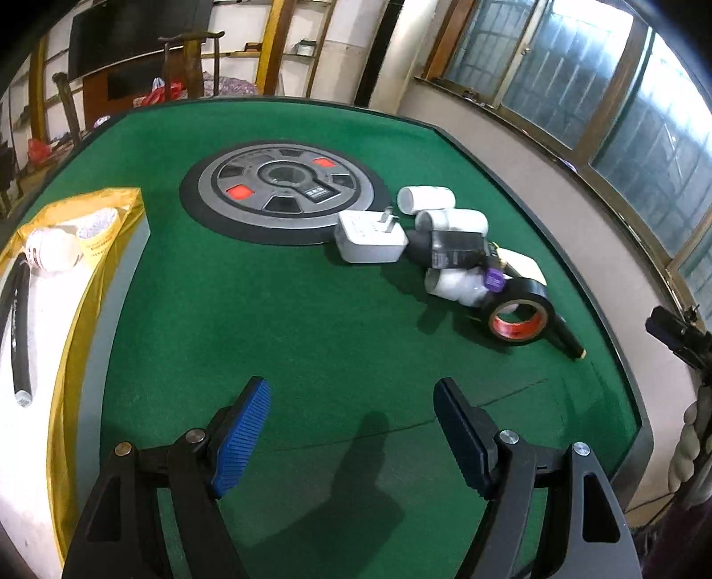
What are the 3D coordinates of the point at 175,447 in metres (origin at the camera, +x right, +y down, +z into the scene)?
(-0.053, 0.042, 0.061)

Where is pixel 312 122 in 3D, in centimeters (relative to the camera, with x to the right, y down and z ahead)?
(-7.0, -33.2, 40.5)

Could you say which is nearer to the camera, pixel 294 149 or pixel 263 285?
pixel 263 285

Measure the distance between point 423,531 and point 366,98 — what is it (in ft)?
6.755

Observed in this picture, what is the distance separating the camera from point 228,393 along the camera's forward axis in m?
0.129

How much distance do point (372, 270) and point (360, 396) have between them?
10.1 centimetres

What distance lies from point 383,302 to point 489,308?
0.256ft

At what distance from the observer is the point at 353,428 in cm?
13.7

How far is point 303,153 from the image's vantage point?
1.013ft

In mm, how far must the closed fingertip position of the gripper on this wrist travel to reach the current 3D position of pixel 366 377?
29

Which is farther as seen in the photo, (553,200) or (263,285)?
(553,200)

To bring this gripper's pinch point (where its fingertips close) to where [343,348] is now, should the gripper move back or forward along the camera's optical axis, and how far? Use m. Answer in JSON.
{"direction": "forward", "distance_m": 0.034}

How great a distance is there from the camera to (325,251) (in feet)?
0.689

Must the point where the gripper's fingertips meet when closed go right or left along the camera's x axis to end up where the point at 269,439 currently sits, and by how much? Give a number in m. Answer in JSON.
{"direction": "left", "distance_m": 0.041}

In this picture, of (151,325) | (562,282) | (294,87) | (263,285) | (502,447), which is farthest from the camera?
(294,87)

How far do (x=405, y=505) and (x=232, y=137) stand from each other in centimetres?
44.6

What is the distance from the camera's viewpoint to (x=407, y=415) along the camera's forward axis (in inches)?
5.84

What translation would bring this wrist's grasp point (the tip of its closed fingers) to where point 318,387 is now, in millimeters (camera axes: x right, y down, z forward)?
(-18, 9, 15)

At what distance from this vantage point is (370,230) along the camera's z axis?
0.199 meters

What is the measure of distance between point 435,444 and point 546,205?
1204 millimetres

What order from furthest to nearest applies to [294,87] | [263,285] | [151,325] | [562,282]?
[294,87], [562,282], [263,285], [151,325]

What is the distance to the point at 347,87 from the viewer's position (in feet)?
5.430

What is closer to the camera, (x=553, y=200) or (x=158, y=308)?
(x=158, y=308)

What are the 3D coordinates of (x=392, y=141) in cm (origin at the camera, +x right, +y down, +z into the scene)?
(7.4, -30.2, 42.8)

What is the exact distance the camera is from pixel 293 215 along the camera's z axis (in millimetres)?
227

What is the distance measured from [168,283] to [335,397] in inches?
5.29

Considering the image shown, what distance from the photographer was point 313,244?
0.212 meters
